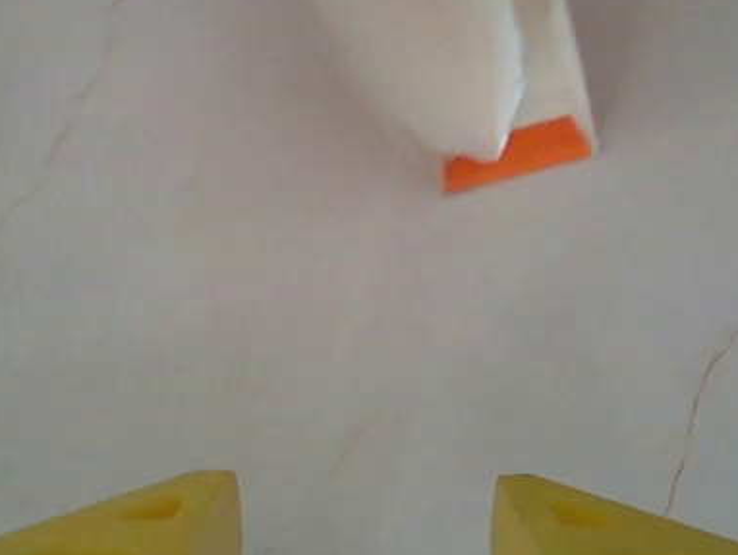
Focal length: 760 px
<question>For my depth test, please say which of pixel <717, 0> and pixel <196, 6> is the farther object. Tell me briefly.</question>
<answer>My answer is pixel <196, 6>.</answer>
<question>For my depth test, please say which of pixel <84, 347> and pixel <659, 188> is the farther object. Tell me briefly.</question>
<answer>My answer is pixel <84, 347>.</answer>
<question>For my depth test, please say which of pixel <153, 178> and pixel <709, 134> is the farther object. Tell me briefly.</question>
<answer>My answer is pixel <153, 178>.</answer>
